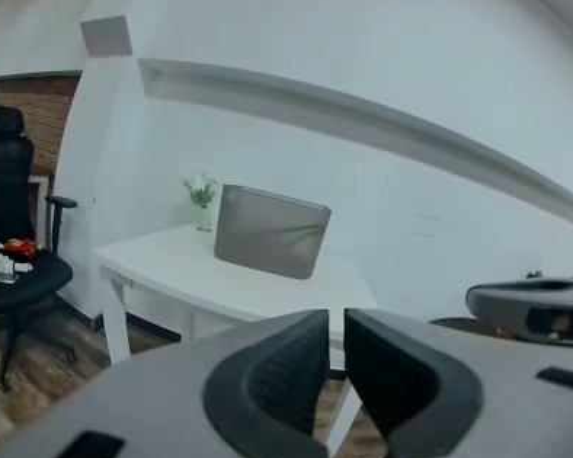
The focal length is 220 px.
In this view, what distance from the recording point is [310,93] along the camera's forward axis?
869 mm

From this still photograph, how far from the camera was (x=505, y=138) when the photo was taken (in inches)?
27.08

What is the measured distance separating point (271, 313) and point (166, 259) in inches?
13.51

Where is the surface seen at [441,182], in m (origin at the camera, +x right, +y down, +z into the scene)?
(0.777, -0.222, 0.913)

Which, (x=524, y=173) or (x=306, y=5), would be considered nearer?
(x=306, y=5)

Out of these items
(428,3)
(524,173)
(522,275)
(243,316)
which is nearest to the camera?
(243,316)

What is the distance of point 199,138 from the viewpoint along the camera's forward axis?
1018 millimetres

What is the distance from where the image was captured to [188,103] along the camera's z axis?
0.995 metres

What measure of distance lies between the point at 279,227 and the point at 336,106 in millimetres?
673

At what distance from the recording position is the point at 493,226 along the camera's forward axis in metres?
0.913

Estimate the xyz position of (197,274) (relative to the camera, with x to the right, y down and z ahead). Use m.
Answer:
(-0.235, 0.120, 0.577)

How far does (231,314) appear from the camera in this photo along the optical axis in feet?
1.543

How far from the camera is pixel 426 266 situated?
100.1 cm

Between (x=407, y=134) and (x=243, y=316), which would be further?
(x=407, y=134)

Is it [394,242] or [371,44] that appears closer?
[371,44]

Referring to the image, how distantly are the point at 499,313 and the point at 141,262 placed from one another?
0.681 metres

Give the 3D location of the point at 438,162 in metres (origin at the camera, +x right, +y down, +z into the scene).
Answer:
(0.757, -0.326, 0.897)

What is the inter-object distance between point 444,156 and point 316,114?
0.692 meters

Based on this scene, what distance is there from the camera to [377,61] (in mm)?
713

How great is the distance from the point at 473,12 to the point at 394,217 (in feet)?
4.188

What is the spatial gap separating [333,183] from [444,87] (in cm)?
69.6

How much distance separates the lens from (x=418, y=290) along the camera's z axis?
103.0 centimetres

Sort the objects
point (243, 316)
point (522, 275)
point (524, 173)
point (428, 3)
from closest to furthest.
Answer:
point (243, 316)
point (428, 3)
point (524, 173)
point (522, 275)
